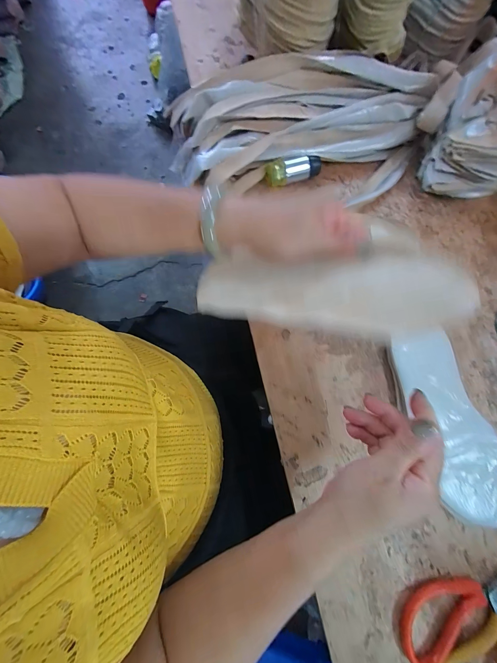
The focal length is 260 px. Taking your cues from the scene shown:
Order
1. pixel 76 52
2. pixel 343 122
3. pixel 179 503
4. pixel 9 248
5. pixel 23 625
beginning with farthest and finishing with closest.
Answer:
pixel 76 52 > pixel 343 122 > pixel 179 503 > pixel 9 248 > pixel 23 625

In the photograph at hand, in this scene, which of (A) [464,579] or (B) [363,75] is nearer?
(A) [464,579]

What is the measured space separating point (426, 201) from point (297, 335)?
1.014 ft

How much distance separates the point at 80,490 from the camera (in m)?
0.165

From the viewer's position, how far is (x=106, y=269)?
1.117m

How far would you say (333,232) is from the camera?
236 millimetres

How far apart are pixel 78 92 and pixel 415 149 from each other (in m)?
1.974

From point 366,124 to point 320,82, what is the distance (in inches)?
3.71

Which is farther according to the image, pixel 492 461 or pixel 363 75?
pixel 363 75

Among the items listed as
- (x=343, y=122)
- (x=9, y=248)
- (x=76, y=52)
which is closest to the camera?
(x=9, y=248)

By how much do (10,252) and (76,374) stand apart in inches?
4.68

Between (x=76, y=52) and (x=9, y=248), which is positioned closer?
(x=9, y=248)

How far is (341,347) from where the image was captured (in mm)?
346

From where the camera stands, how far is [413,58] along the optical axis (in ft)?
1.392

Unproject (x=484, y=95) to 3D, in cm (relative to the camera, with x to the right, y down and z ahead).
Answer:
(31.4, -31.3, 34.2)

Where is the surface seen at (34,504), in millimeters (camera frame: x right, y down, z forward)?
(-126, 101, 151)

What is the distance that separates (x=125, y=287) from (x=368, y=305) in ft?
3.613

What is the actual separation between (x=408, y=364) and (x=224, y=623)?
323mm

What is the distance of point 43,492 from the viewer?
156 mm

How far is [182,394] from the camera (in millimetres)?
317

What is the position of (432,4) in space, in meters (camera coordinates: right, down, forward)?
(0.291, -0.518, 0.409)

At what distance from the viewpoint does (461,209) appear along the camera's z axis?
1.329ft

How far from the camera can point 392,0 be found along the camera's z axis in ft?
1.143
